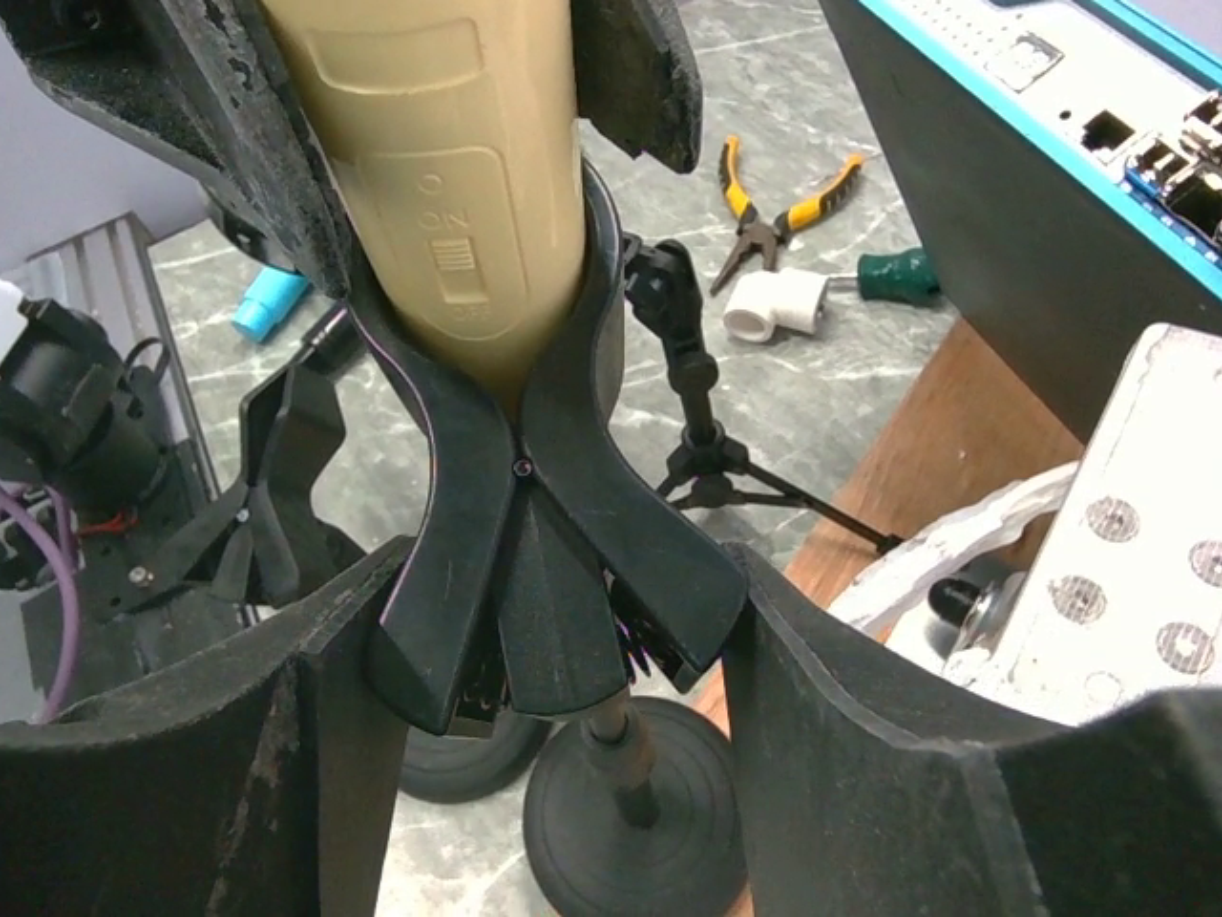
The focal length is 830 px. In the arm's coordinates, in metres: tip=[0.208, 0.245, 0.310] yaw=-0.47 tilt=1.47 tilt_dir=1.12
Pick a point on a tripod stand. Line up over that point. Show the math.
Tripod stand: pixel (707, 459)
Going straight down, the gripper lands at: (569, 558)
Error right in the picture ≈ 0.028 m
Error up in the picture ≈ 0.173 m
Picture right, in the arm's axes = (cos(yaw), sin(yaw)) = (cos(-0.47), sin(-0.47)) = (0.892, -0.453)
Picture up, in the arm's axes = (-sin(yaw), cos(yaw)) = (0.453, 0.892)
Move = error right × picture right + error up × picture up = 0.028 × (0.892, -0.453) + 0.173 × (0.453, 0.892) = (0.103, 0.142) m
New position = tip + move = (0.208, 0.245) + (0.103, 0.142) = (0.311, 0.387) m
Distance to move = √(0.103² + 0.142²) = 0.175 m
Lined up already (within 0.02 m)? 0.175 ≥ 0.02, so no
